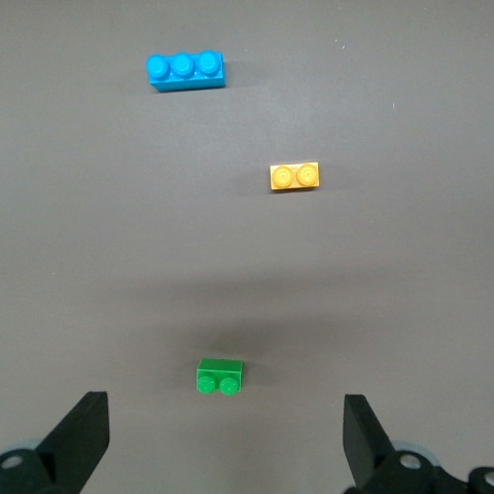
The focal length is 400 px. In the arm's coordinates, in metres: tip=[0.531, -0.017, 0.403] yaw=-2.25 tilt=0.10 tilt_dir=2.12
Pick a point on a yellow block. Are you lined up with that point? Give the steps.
Yellow block: at (302, 175)
Going straight down, the gripper lands at: (256, 241)
Gap right in the picture ≈ 0.062 m
Gap up in the picture ≈ 0.092 m
Picture right, in the arm's axes = (cos(yaw), sin(yaw)) = (cos(-2.25), sin(-2.25)) = (-0.628, -0.778)
Picture up, in the arm's axes = (-sin(yaw), cos(yaw)) = (0.778, -0.628)
Move = gap right × picture right + gap up × picture up = 0.062 × (-0.628, -0.778) + 0.092 × (0.778, -0.628) = (0.033, -0.106) m
New position = tip + move = (0.531, -0.017) + (0.033, -0.106) = (0.564, -0.123) m
Length of the move = √(0.033² + (-0.106)²) = 0.111 m
Lined up (within 0.02 m)? 0.111 ≥ 0.02, so no
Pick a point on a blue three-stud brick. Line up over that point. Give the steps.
Blue three-stud brick: at (182, 71)
Going straight down, the gripper lands at: (256, 241)
Gap right in the picture ≈ -0.085 m
Gap up in the picture ≈ 0.222 m
Picture right, in the arm's axes = (cos(yaw), sin(yaw)) = (cos(-2.25), sin(-2.25)) = (-0.628, -0.778)
Picture up, in the arm's axes = (-sin(yaw), cos(yaw)) = (0.778, -0.628)
Move = gap right × picture right + gap up × picture up = -0.085 × (-0.628, -0.778) + 0.222 × (0.778, -0.628) = (0.226, -0.073) m
New position = tip + move = (0.531, -0.017) + (0.226, -0.073) = (0.757, -0.090) m
Length of the move = √(0.226² + (-0.073)²) = 0.237 m
Lined up already (within 0.02 m)? 0.237 ≥ 0.02, so no
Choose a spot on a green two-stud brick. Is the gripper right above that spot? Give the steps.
Green two-stud brick: at (219, 375)
Going straight down, the gripper lands at: (256, 241)
Gap right in the picture ≈ -0.055 m
Gap up in the picture ≈ -0.186 m
Picture right, in the arm's axes = (cos(yaw), sin(yaw)) = (cos(-2.25), sin(-2.25)) = (-0.628, -0.778)
Picture up, in the arm's axes = (-sin(yaw), cos(yaw)) = (0.778, -0.628)
Move = gap right × picture right + gap up × picture up = -0.055 × (-0.628, -0.778) + (-0.186) × (0.778, -0.628) = (-0.110, 0.160) m
New position = tip + move = (0.531, -0.017) + (-0.110, 0.160) = (0.421, 0.143) m
Length of the move = √((-0.110)² + 0.160²) = 0.194 m
Lined up (within 0.02 m)? 0.194 ≥ 0.02, so no
